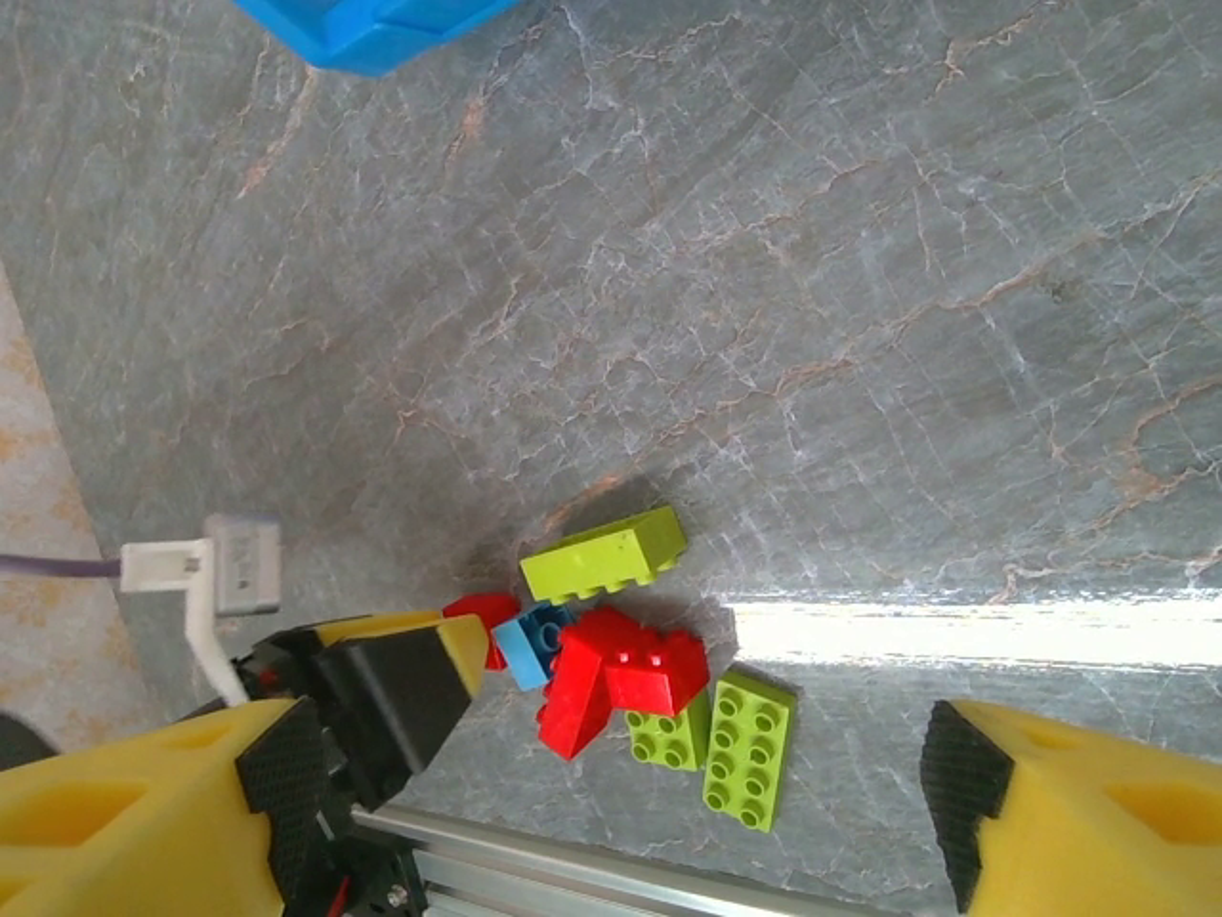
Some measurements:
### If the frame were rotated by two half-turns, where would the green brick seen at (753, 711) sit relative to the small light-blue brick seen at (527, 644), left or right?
right

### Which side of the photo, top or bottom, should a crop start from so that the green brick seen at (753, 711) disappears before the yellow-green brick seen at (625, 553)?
bottom

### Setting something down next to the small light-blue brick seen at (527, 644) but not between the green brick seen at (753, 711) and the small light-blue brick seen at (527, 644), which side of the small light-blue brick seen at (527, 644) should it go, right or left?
left

